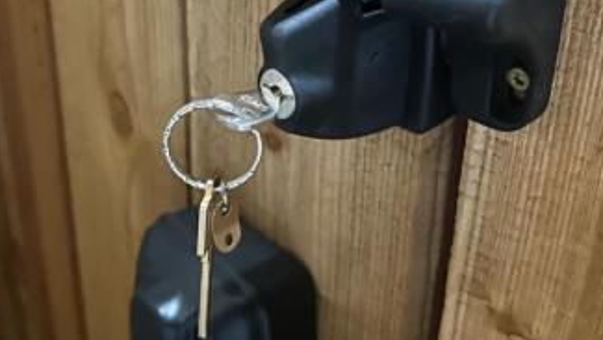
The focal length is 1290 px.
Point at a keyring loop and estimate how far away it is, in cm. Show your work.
Location: (188, 112)
Edge pixels: (171, 116), (249, 177)
Span in pixels = √((249 − 171)² + (177 − 116)²) = 99 px
Real span ≈ 2.9 cm
Distance from the camera = focal length × real span / span in pixels = 1290 × 2.9 / 99 = 37.8 cm
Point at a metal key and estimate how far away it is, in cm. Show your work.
Location: (206, 251)
Edge pixels: (201, 337), (212, 179)
Span in pixels = √((212 − 201)² + (337 − 179)²) = 158 px
Real span ≈ 5.3 cm
Distance from the camera = focal length × real span / span in pixels = 1290 × 5.3 / 158 = 43.3 cm
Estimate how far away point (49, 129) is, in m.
0.649
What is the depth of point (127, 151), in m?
0.578
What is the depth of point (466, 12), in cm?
32.9
